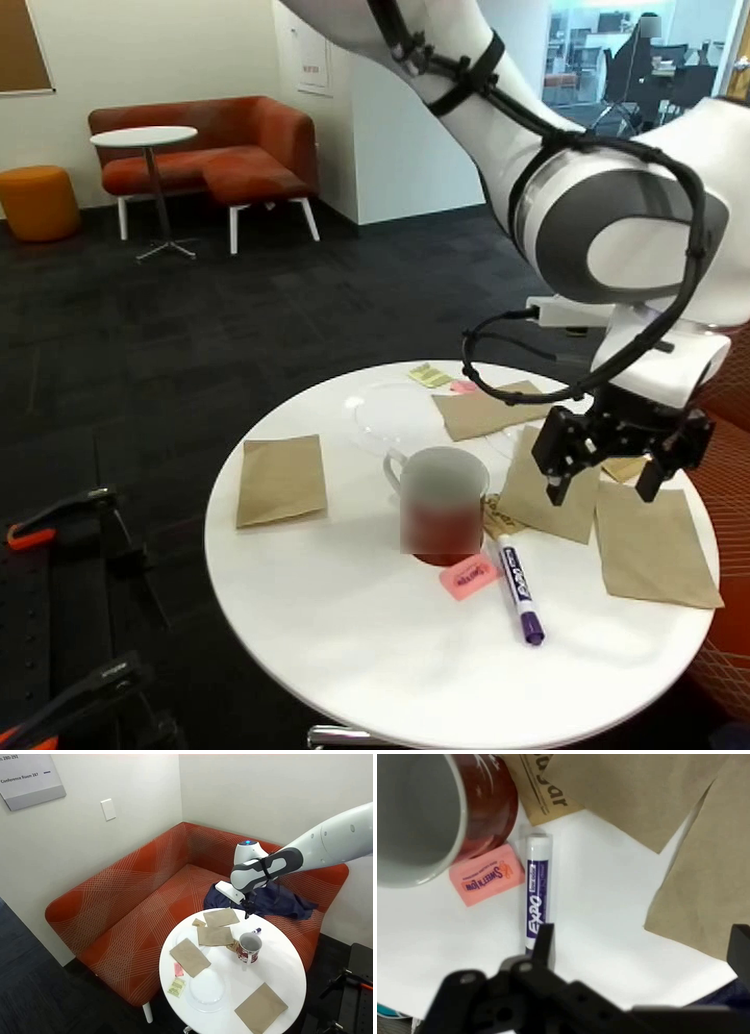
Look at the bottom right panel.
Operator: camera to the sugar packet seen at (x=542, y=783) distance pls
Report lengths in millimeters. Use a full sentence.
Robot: From the viewpoint of this photo, the sugar packet seen at (x=542, y=783) is 235 millimeters away.
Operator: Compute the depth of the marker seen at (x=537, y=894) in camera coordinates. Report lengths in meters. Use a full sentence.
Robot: Looking through the camera, the marker seen at (x=537, y=894) is about 0.256 meters away.
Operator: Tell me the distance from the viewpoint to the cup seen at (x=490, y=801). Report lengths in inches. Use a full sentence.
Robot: The cup seen at (x=490, y=801) sits 7.2 inches from the camera.
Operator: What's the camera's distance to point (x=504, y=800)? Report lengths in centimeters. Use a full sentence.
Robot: From the lens, point (x=504, y=800) is about 21.1 centimeters away.
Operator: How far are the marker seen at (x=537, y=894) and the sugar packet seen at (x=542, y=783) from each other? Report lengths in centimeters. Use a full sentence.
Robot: The straight-line distance between the marker seen at (x=537, y=894) and the sugar packet seen at (x=542, y=783) is 8.3 centimeters.
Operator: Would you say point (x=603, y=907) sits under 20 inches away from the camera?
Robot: Yes.
